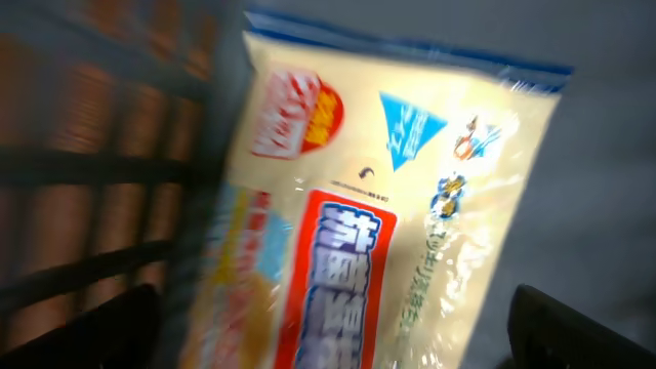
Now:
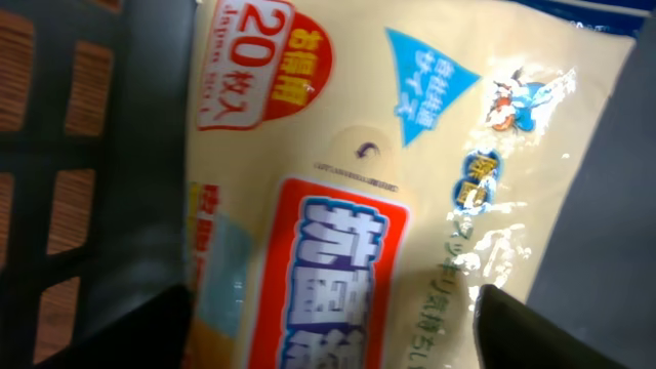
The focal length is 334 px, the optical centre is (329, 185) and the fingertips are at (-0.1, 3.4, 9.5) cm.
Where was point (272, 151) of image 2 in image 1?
[303, 172]
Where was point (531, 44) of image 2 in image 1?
[484, 100]
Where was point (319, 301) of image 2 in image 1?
[332, 272]
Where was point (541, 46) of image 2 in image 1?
[491, 101]
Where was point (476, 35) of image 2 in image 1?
[445, 93]
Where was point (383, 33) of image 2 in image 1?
[378, 95]
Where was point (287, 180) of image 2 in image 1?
[311, 191]
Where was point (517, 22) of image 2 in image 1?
[473, 84]
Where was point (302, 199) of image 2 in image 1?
[321, 203]
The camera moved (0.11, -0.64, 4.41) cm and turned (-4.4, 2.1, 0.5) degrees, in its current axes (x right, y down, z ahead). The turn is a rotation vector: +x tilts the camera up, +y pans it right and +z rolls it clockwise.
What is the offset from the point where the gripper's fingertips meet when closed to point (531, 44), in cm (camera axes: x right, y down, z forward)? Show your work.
Same point in image 1: (484, 100)
Lens distortion: small
With the camera's turn undone = (484, 100) rotated by (4.4, -2.1, -0.5) degrees = (472, 72)
Disparity in x = 472 − 531 = -59 px
Pixels from centre = 472 − 329 = 143 px
Depth = (focal length × move right − pixels from centre × move ahead) ÷ disparity = (334 × 0.11 − 143 × 4.41) ÷ (-59) = (36.74 − 630.63) ÷ (-59) = -593.89 ÷ (-59) = 10.1 cm
Right of the camera = (x − centre x) × depth ÷ focal length = (531 − 329) × 10.1 ÷ 334 = 6.1 cm
Down from the camera = (y − centre y) × depth ÷ focal length = (44 − 185) × 10.1 ÷ 334 = -4.3 cm
Offset = (right, down, depth) − fingertips = (6.1, -4.3, 10.1) − (-0.1, 3.4, 9.5) = (6.2, -7.7, 0.6) cm
Would the fingertips close on that exact spot? no
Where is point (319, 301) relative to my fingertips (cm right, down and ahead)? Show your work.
Same point in image 1: (332, 272)
Lens distortion: small
With the camera's turn undone = (332, 272) rotated by (4.4, -2.1, -0.5) degrees = (320, 245)
Disparity in y = 245 − 301 = -56 px
Pixels from centre = 245 − 185 = 60 px
Depth = (focal length × move down − pixels from centre × move ahead) ÷ disparity = (334 × (-0.64) − 60 × 4.41) ÷ (-56) = (-213.76 − 264.6) ÷ (-56) = -478.36 ÷ (-56) = 8.5 cm
Right of the camera = (x − centre x) × depth ÷ focal length = (319 − 329) × 8.5 ÷ 334 = -0.3 cm
Down from the camera = (y − centre y) × depth ÷ focal length = (301 − 185) × 8.5 ÷ 334 = 3.0 cm
Offset = (right, down, depth) − fingertips = (-0.3, 3.0, 8.5) − (-0.1, 3.4, 9.5) = (-0.2, -0.4, -1.0) cm
Would the fingertips close on that exact spot? yes
